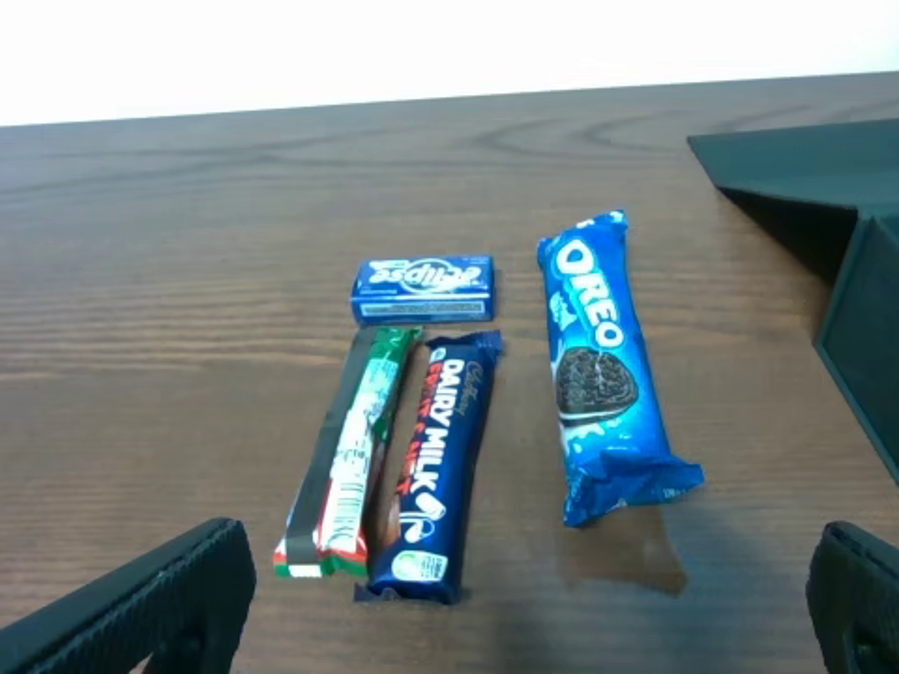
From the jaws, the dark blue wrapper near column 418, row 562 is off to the left as seen in the photo.
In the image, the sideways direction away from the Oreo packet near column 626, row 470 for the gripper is left.
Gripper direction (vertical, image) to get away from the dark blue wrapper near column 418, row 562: up.
